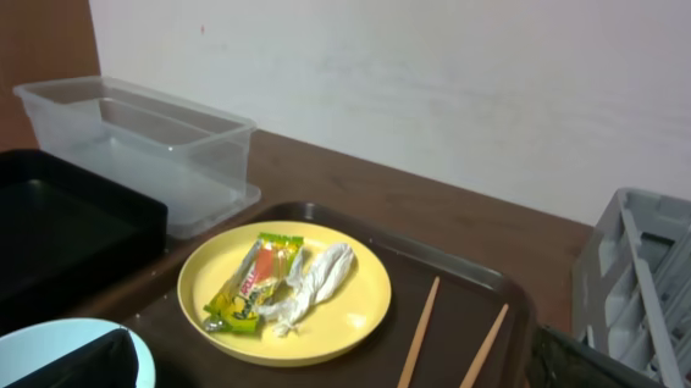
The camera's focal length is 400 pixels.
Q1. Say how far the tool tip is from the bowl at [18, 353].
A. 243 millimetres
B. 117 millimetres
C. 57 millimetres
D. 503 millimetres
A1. A. 243 millimetres

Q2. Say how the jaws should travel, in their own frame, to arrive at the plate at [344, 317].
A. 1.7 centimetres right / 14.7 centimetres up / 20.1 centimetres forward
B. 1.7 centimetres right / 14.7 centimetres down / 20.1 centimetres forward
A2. B. 1.7 centimetres right / 14.7 centimetres down / 20.1 centimetres forward

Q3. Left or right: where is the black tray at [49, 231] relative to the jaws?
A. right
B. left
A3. B. left

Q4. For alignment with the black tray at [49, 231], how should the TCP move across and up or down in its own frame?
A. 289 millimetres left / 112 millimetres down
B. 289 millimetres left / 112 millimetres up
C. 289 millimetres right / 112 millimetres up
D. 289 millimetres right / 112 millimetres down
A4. A. 289 millimetres left / 112 millimetres down

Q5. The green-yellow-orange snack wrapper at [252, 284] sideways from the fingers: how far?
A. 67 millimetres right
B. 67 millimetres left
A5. B. 67 millimetres left

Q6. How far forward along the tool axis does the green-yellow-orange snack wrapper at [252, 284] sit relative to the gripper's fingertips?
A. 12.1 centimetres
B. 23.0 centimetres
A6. B. 23.0 centimetres

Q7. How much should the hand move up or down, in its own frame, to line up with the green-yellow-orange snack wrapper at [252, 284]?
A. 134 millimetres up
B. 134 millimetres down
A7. B. 134 millimetres down

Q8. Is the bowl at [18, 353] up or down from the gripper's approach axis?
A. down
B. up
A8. A. down

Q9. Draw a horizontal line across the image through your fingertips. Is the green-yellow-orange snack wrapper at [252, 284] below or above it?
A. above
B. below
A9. A. above

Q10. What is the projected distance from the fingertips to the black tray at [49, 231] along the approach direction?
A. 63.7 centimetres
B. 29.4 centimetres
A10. B. 29.4 centimetres

